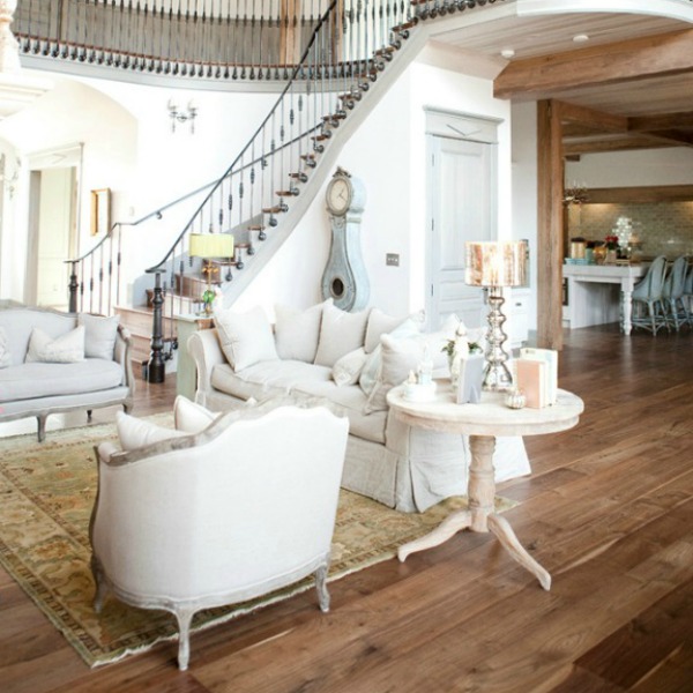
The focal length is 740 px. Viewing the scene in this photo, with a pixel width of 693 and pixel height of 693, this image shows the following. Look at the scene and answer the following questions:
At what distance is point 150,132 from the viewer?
31.7 ft

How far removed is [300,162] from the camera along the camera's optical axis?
9641 millimetres

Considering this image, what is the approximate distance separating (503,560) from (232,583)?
52.2 inches

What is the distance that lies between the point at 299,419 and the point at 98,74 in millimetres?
8022

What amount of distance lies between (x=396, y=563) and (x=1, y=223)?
39.0 ft

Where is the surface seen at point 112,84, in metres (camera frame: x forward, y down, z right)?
(9.31, -3.28, -2.93)

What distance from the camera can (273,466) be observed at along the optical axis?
2.54 m

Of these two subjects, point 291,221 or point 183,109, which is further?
point 183,109

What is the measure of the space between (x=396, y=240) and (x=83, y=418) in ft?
11.1

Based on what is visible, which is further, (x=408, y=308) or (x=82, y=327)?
(x=408, y=308)

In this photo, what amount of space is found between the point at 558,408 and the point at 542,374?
0.17 meters

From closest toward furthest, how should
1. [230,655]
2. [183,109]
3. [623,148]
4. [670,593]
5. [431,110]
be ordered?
[230,655], [670,593], [431,110], [183,109], [623,148]

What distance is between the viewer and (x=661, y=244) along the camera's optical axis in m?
13.7

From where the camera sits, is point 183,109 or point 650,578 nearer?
point 650,578

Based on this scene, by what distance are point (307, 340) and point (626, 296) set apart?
7.28 meters

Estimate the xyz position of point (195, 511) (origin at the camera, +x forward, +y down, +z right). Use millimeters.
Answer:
(2408, 533, -488)

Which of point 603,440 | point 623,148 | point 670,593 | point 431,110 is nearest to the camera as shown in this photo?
point 670,593

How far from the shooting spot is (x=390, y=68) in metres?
7.29

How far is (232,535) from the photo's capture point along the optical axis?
2508mm

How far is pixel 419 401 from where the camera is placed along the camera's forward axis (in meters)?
3.28

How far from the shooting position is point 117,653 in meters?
2.52

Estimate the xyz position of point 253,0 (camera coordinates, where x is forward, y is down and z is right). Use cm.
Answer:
(1038, -483, -130)

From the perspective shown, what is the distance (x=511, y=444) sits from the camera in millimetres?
4465
